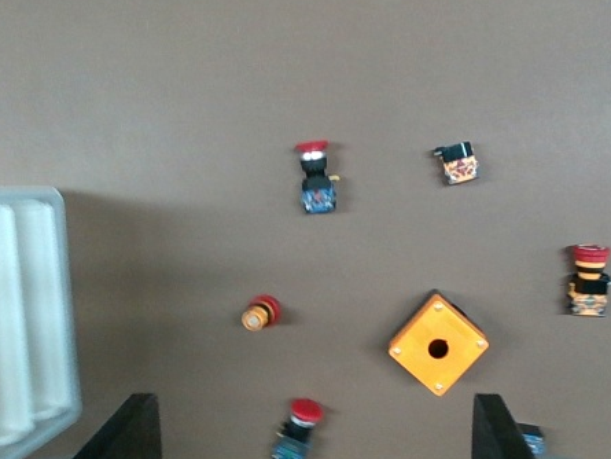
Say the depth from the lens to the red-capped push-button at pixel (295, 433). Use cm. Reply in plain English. 61.9 cm from the camera.
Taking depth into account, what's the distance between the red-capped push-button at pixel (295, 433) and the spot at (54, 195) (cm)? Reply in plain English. 40.0 cm or so.
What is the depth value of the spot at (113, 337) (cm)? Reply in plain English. Around 67.9 cm.
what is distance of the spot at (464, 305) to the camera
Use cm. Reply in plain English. I'd estimate 59.0 cm.
